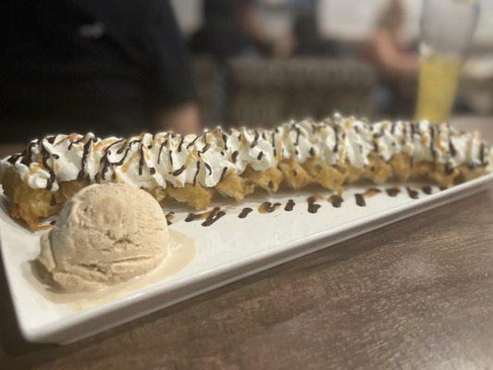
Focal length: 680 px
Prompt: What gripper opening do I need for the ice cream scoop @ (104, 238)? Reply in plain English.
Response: Somewhere near 6 centimetres.

